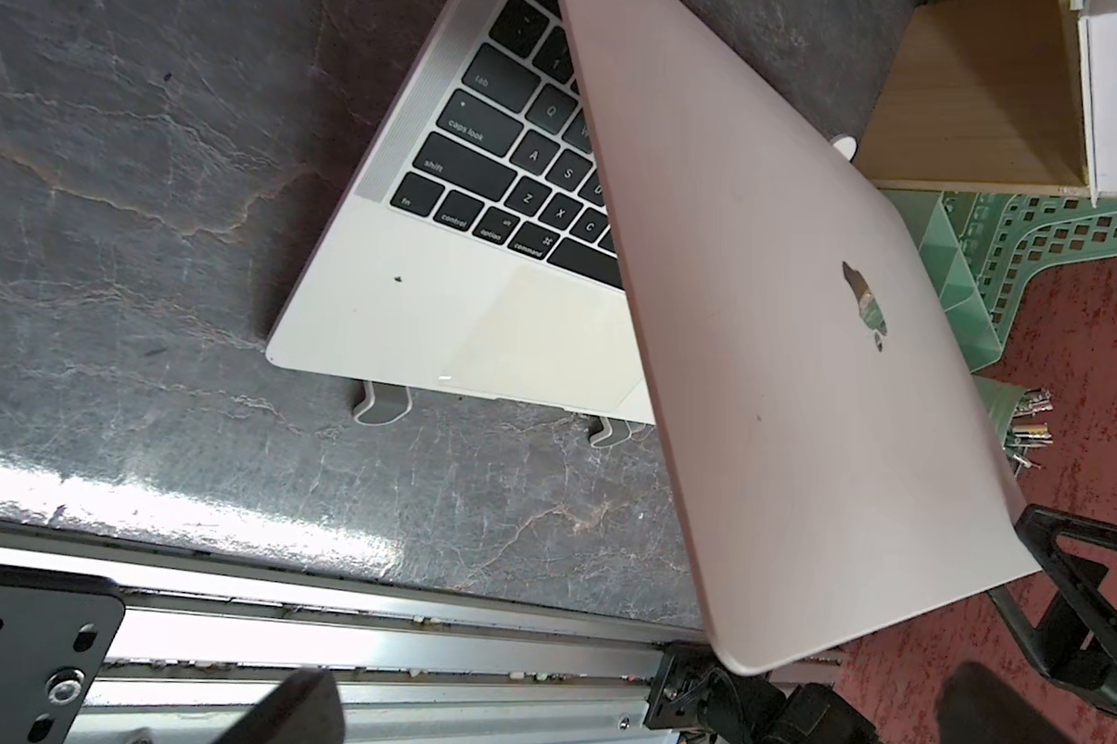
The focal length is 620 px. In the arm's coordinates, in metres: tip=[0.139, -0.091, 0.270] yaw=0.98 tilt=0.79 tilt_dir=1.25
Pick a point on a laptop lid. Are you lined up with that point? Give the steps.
Laptop lid: at (838, 468)
Spot straight below the gripper: (224, 338)
Gap right in the picture ≈ 0.103 m
Gap up in the picture ≈ -0.008 m
Picture right, in the arm's axes = (cos(yaw), sin(yaw)) = (cos(0.98), sin(0.98)) = (0.557, 0.830)
Picture up, in the arm's axes = (-sin(yaw), cos(yaw)) = (-0.830, 0.557)
Move = gap right · picture right + gap up · picture up = 0.103 · (0.557, 0.830) + (-0.008) · (-0.830, 0.557) = (0.064, 0.081) m
New position = tip + move = (0.139, -0.091) + (0.064, 0.081) = (0.203, -0.010) m
Length of the move = √(0.064² + 0.081²) = 0.103 m
Lined up (within 0.02 m)? 0.103 ≥ 0.02, so no
